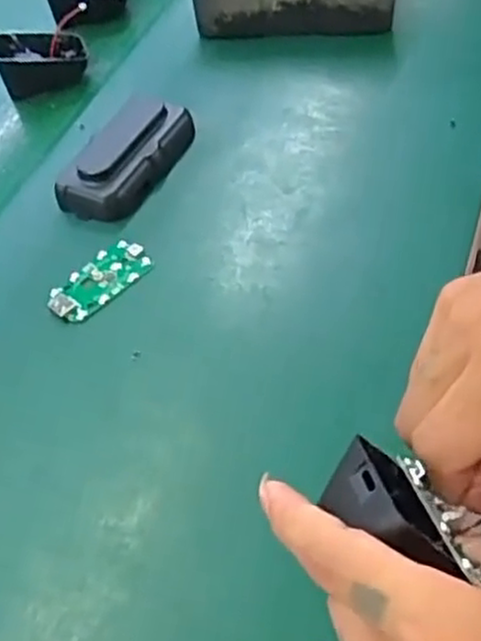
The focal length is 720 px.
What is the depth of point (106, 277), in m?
0.42
